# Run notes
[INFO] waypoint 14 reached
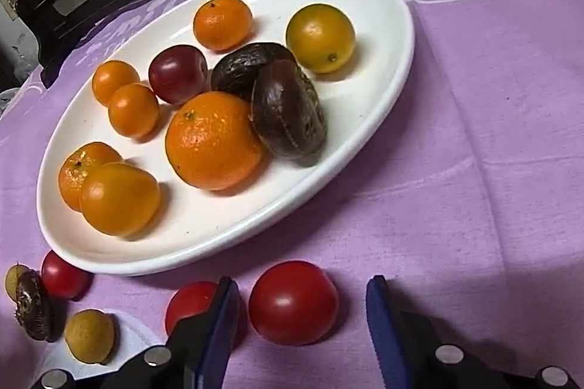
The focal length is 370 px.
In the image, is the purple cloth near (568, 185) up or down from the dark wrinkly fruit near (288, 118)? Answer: down
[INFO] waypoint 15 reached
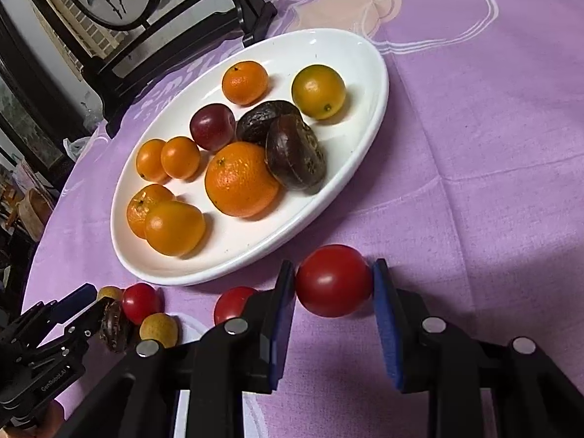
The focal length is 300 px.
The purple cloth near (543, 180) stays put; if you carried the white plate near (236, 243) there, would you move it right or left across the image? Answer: right
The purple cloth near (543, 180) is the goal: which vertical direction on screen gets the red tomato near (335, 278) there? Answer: up
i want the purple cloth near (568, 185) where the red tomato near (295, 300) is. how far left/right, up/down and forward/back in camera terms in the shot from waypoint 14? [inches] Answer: left 4.1 inches; down 1.5 inches; back 0.0 inches
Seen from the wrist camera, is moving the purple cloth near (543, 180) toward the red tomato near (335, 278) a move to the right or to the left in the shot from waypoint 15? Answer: left
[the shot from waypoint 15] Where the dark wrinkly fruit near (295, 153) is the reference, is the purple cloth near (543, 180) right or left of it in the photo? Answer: right
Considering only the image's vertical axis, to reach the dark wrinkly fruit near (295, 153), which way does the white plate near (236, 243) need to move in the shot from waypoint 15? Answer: up
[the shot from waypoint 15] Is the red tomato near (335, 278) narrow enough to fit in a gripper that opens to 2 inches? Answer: yes
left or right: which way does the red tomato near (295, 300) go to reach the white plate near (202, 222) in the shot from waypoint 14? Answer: left
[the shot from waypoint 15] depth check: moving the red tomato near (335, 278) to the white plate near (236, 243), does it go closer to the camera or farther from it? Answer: farther
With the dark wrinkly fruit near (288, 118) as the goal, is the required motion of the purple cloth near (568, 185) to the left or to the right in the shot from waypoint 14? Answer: left
